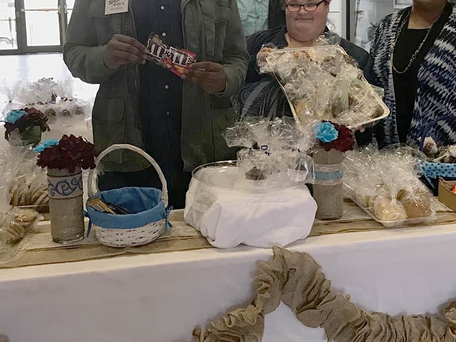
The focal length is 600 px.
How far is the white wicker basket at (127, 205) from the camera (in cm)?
152.1
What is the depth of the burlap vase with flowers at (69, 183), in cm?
153.4
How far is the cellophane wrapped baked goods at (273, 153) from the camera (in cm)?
166.4
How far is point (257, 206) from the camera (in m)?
1.530
